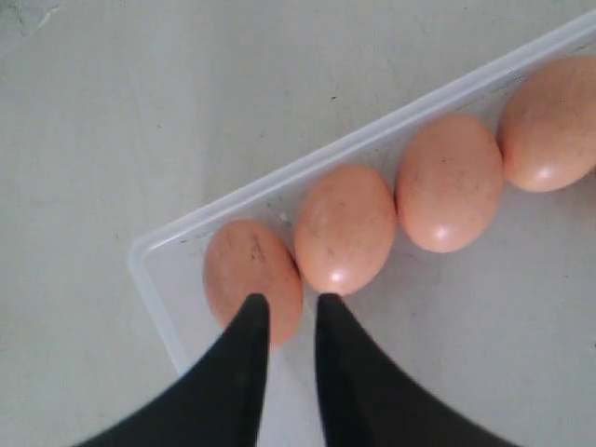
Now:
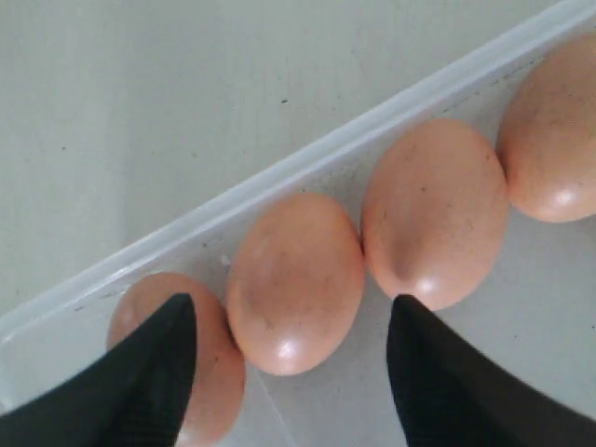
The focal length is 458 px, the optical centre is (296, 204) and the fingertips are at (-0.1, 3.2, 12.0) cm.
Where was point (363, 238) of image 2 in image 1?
[396, 196]
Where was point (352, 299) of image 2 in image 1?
[387, 240]
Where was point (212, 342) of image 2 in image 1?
[283, 267]
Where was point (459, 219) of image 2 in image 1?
[469, 184]
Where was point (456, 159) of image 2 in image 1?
[467, 142]
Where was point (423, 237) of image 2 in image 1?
[442, 194]
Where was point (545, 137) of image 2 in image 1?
[531, 129]
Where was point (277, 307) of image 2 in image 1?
[337, 241]
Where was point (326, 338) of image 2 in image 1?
[369, 267]
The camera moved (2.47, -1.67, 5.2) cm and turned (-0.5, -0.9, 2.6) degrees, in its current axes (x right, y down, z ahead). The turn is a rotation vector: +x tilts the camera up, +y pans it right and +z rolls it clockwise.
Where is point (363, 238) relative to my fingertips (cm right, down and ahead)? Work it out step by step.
Match in image 1: (396, 196)
Lens distortion: small
With the camera's turn undone = (396, 196) rotated by (0.5, 0.9, -2.6) degrees = (403, 187)
Parallax in y = 187 − 238 = -51 px
Pixels from centre = 187 − 204 = -17 px
Depth = (focal length × move down − pixels from centre × move ahead) / parallax = (458 × (-1.67) − (-17) × 5.2) / (-51) = (-764.86 − (-88.4)) / (-51) = -676.46 / (-51) = 13.3 cm
Right of the camera = (x − centre x) × depth / focal length = (363 − 296) × 13.3 / 458 = 1.9 cm
Down from the camera = (y − centre y) × depth / focal length = (238 − 204) × 13.3 / 458 = 1.0 cm
Offset = (right, down, depth) − fingertips = (1.9, 1.0, 13.3) − (-0.1, 3.2, 12.0) = (2.0, -2.2, 1.3) cm
Is that point where the fingertips would close? no
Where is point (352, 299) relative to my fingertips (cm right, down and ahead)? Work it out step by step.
Match in image 1: (387, 240)
Lens distortion: small
With the camera's turn undone = (387, 240) rotated by (0.5, 0.9, -2.6) degrees = (396, 232)
Parallax in y = 232 − 299 = -67 px
Pixels from centre = 232 − 204 = 28 px
Depth = (focal length × move down − pixels from centre × move ahead) / parallax = (458 × (-1.67) − 28 × 5.2) / (-67) = (-764.86 − 145.6) / (-67) = -910.46 / (-67) = 13.6 cm
Right of the camera = (x − centre x) × depth / focal length = (352 − 296) × 13.6 / 458 = 1.7 cm
Down from the camera = (y − centre y) × depth / focal length = (299 − 204) × 13.6 / 458 = 2.8 cm
Offset = (right, down, depth) − fingertips = (1.7, 2.8, 13.6) − (-0.1, 3.2, 12.0) = (1.8, -0.4, 1.6) cm
Is that point where the fingertips would close? no
